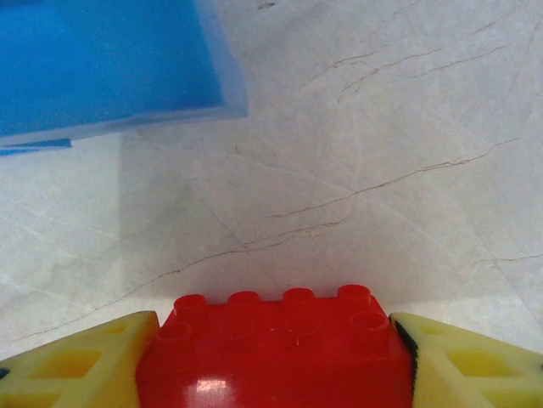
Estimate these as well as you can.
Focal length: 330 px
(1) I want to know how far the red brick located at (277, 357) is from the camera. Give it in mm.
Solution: 73
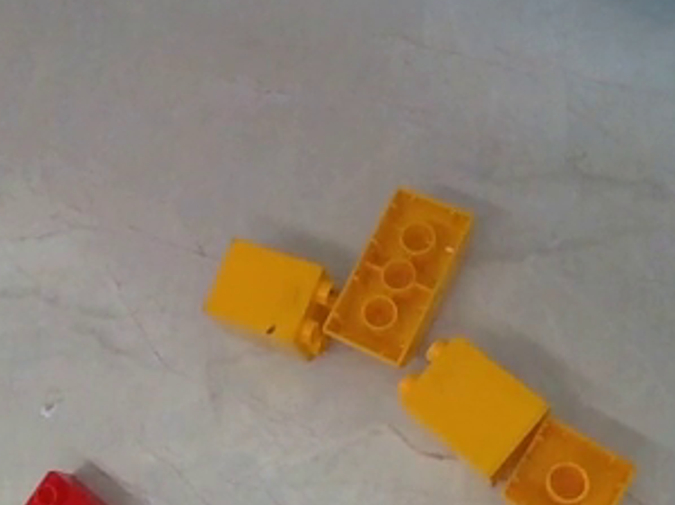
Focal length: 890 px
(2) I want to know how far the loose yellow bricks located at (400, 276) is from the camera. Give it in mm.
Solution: 339
